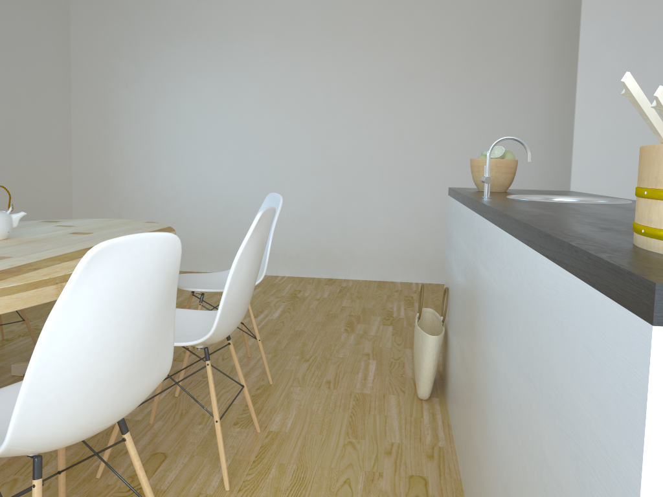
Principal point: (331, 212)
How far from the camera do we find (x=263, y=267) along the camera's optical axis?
8.80 ft

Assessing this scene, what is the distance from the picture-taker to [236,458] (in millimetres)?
2036

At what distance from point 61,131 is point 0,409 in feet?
14.8

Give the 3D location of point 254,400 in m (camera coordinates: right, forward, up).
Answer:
(-0.34, 2.53, -0.83)

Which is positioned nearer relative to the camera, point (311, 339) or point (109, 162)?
point (311, 339)

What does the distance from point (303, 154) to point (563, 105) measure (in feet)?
7.56

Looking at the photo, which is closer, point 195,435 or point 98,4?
point 195,435

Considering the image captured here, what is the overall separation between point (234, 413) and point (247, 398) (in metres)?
0.26

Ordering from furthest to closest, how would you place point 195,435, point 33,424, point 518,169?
1. point 518,169
2. point 195,435
3. point 33,424

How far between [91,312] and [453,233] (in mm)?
1751

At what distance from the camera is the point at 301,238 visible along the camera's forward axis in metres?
5.29

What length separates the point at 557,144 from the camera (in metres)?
4.95

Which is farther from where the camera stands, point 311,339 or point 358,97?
point 358,97

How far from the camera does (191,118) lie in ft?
17.5

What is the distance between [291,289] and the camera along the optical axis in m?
4.78

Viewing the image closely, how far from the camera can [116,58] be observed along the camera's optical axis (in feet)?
17.6

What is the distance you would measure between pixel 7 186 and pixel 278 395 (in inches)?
129

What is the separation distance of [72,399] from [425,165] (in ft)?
14.0

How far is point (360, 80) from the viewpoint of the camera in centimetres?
511

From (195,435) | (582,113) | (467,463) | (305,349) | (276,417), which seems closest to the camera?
(467,463)

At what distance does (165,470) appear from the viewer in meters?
1.94

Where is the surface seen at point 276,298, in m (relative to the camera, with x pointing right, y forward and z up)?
(-0.43, 4.47, -0.67)

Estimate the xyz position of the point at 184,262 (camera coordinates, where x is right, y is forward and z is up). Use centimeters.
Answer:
(-139, 545, -48)
